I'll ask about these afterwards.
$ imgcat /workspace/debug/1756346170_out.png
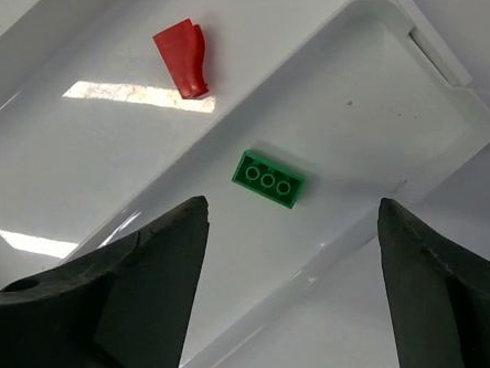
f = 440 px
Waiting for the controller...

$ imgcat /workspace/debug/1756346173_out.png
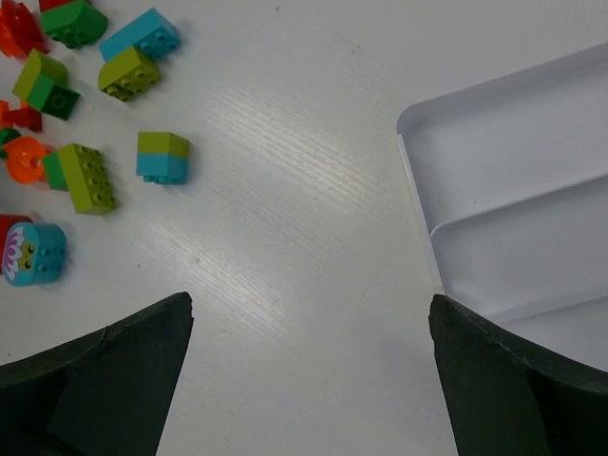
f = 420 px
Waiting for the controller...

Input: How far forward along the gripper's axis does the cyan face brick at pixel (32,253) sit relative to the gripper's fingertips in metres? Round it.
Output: 0.16 metres.
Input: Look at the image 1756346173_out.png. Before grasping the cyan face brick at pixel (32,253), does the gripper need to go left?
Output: Yes.
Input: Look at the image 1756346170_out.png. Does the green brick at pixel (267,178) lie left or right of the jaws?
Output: Left.
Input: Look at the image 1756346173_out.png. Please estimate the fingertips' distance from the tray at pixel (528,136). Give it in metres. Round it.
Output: 0.26 metres.
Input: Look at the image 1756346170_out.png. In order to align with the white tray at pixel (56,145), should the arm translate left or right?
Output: Left.
